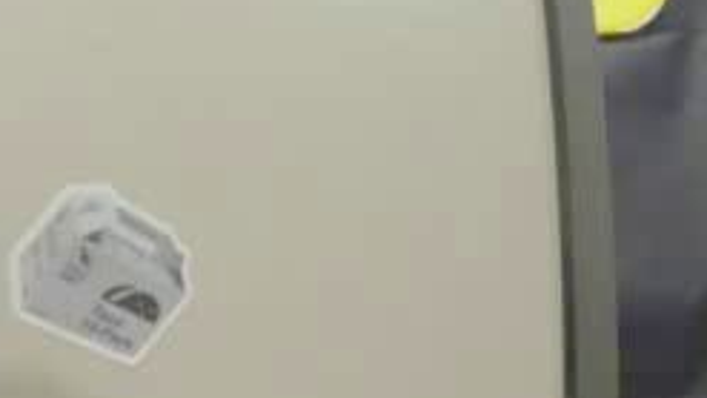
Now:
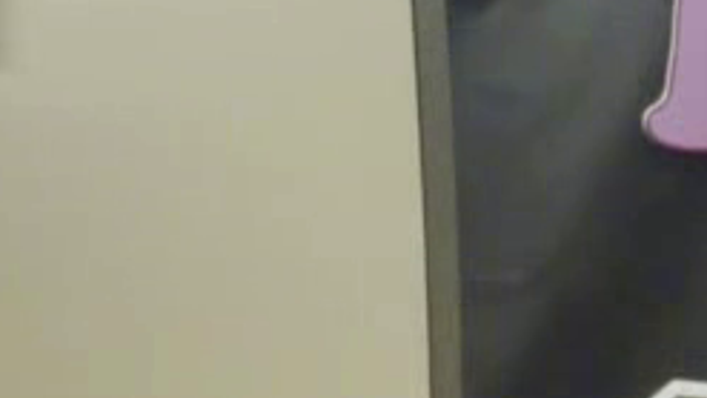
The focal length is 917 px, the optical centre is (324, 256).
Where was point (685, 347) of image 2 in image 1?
out of view
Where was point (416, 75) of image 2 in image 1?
out of view
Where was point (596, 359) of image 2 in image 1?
out of view
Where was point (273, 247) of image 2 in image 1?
out of view
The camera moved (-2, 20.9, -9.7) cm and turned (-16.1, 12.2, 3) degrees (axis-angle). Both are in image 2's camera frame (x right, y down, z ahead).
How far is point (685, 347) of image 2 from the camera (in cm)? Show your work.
Match in image 1: out of view, so can't triangulate
Depth by eye ≈ 101.0 cm
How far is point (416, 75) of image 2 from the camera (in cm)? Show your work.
Match in image 1: out of view, so can't triangulate
Depth by eye ≈ 44.1 cm
